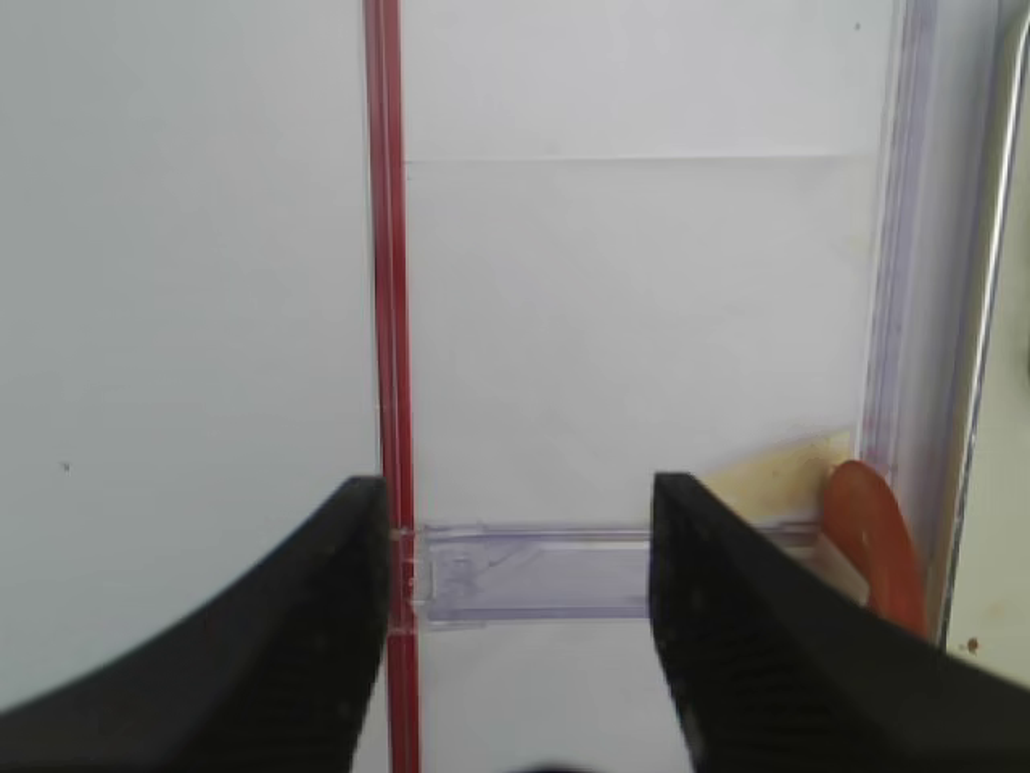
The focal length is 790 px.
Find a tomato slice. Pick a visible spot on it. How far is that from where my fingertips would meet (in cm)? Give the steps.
Where the fingertips would meet: pixel (523, 531), depth ≈ 12.1 cm
Tomato slice: pixel (863, 522), depth ≈ 24.0 cm
Ahead = object depth - fingertip depth = 24.0 - 12.1 = 11.9 cm
Right of the fingertips ≈ 10.4 cm
Down from the fingertips ≈ 2.4 cm
Total distance = sqrt(ahead^2 + right^2 + down^2) = sqrt(11.9^2 + 10.4^2 + 2.4^2) = 16.0 cm
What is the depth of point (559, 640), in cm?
29.2
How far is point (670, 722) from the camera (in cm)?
30.0
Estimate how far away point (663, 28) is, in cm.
24.1
